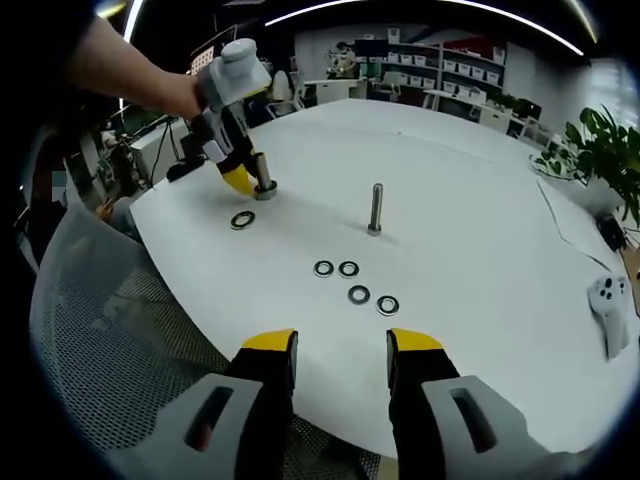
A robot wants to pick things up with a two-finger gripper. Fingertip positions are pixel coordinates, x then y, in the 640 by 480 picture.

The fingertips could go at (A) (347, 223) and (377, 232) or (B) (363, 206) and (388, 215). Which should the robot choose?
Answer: B

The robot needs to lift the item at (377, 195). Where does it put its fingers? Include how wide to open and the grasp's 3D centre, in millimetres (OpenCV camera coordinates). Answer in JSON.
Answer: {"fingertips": [[356, 207], [395, 213]], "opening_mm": 41, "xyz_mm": [44, -30, 217]}

